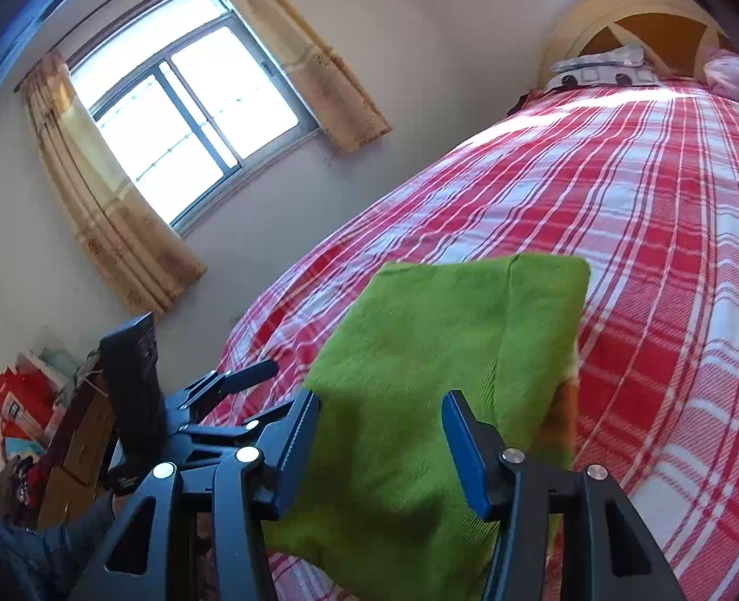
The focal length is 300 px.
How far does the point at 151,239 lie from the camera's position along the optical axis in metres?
1.051

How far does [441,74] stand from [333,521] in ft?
6.990

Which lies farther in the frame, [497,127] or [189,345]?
[189,345]

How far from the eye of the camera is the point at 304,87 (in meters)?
1.172

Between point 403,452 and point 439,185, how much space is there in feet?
1.779

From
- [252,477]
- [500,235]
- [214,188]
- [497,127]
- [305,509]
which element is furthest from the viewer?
[214,188]

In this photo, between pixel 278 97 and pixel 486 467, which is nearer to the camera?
pixel 486 467

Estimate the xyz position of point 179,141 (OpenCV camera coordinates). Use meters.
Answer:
(-0.973, -0.830, 1.148)

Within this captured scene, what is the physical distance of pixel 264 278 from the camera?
1416 mm

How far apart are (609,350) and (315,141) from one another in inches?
60.57

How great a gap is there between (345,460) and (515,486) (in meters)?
0.114

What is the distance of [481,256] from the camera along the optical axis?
0.313 m

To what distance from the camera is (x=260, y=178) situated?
1.313m

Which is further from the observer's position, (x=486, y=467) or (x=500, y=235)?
(x=500, y=235)

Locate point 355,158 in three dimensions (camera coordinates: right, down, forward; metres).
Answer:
(-0.075, -0.751, 1.451)

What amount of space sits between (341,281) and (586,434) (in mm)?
386

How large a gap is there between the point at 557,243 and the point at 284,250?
1.338 meters

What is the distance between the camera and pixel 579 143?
401 millimetres

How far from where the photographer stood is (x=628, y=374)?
5.27 inches

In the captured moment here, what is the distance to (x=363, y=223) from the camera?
0.609 meters

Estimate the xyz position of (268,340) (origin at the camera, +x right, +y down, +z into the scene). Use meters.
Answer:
(-0.162, 0.062, 0.456)

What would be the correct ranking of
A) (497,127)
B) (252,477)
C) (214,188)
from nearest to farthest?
1. (252,477)
2. (497,127)
3. (214,188)

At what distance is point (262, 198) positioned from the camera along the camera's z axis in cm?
133.9
